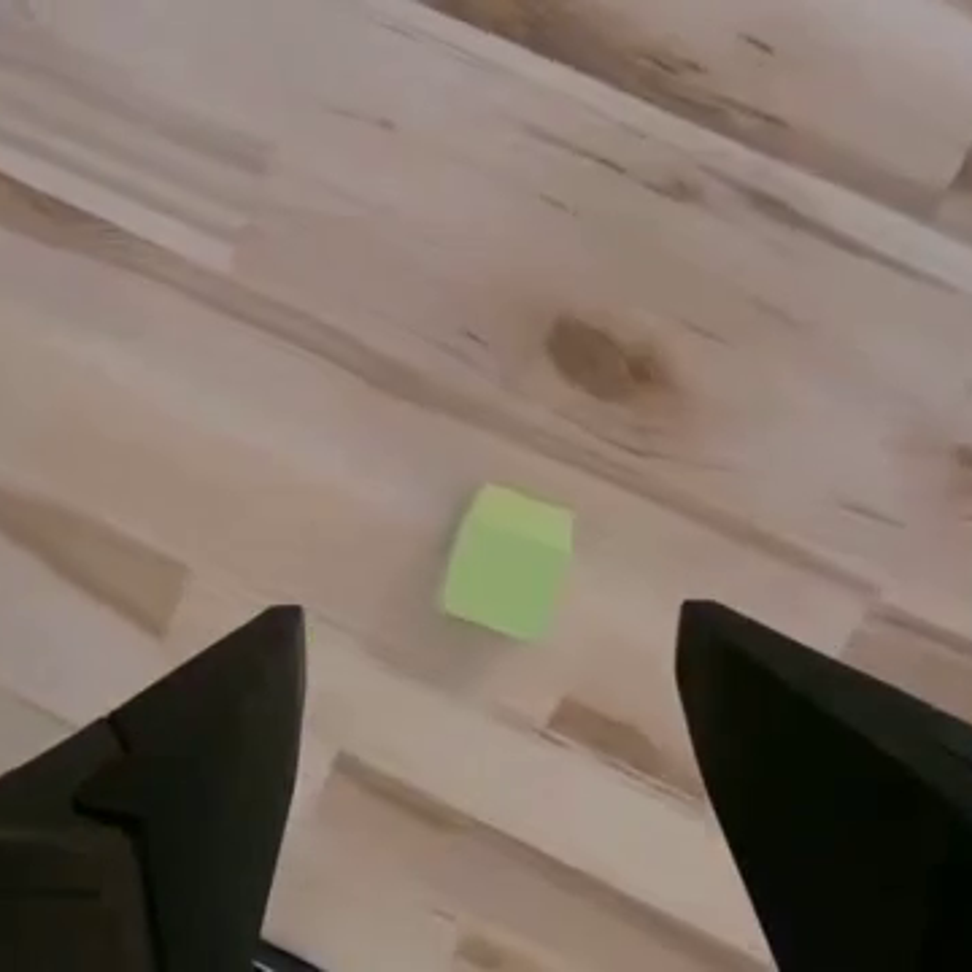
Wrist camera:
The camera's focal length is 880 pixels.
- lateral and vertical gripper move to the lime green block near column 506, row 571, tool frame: right by 1.3 cm, then down by 4.9 cm
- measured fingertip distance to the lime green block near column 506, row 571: 12.9 cm
